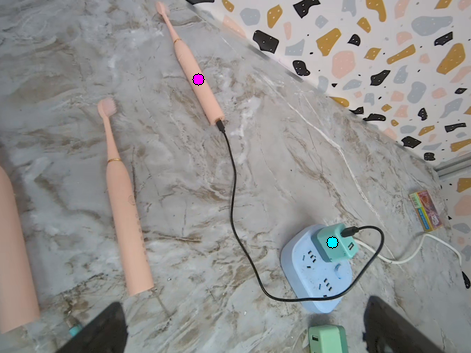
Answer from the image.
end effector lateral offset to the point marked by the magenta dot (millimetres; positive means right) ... -64
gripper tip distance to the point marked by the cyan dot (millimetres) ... 249
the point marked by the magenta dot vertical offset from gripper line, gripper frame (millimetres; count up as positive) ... +52
